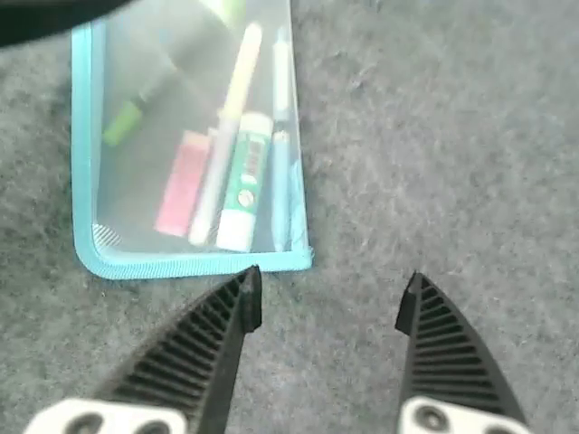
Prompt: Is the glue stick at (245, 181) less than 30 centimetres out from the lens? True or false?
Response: True

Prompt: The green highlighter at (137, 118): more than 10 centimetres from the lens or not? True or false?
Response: True

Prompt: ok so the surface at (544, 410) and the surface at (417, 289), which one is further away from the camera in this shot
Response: surface at (544, 410)

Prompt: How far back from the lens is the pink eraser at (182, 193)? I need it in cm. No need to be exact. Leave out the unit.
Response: 24

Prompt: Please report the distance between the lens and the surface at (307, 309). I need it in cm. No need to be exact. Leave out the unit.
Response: 25

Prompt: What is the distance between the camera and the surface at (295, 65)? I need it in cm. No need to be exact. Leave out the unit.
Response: 27

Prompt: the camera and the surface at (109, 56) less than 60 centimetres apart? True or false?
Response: True

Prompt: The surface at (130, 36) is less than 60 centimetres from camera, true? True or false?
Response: True

